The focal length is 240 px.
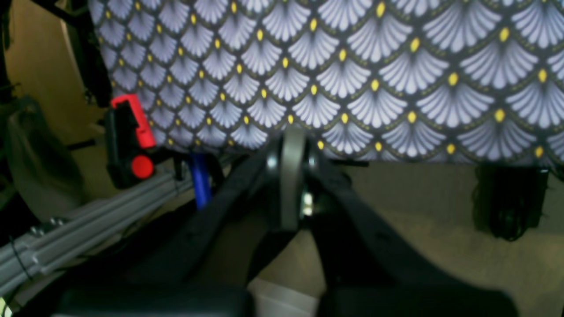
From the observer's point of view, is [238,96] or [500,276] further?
[500,276]

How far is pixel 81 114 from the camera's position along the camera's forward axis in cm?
142.4

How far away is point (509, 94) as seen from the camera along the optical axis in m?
0.117

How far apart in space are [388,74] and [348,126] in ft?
0.126

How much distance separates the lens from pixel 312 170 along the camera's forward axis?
0.096 m

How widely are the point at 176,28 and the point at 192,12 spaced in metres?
0.021

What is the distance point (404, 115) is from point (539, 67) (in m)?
0.060

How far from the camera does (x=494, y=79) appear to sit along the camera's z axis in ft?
0.388

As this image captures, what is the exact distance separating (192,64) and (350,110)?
0.134 meters

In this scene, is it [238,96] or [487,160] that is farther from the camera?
[238,96]

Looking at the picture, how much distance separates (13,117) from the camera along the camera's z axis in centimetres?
81.2

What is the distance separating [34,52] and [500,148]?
2.262 m

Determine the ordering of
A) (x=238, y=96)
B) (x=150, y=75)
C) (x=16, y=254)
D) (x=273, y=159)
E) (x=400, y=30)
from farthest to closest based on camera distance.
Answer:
1. (x=16, y=254)
2. (x=150, y=75)
3. (x=238, y=96)
4. (x=400, y=30)
5. (x=273, y=159)

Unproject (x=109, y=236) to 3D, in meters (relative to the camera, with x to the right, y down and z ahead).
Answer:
(-0.330, 0.140, 0.441)

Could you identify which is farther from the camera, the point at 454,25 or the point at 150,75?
the point at 150,75

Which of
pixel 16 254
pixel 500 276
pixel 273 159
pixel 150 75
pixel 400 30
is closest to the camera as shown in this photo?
pixel 273 159

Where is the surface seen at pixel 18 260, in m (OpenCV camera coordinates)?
(-0.401, 0.150, 0.349)

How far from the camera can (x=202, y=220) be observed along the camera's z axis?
7.1 cm

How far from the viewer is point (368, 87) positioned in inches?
5.72

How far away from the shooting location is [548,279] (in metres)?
0.763

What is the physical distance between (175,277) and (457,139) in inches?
5.87

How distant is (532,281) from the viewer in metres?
0.785

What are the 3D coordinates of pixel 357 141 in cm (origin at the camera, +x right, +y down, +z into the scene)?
(4.7, -1.3, 15.8)
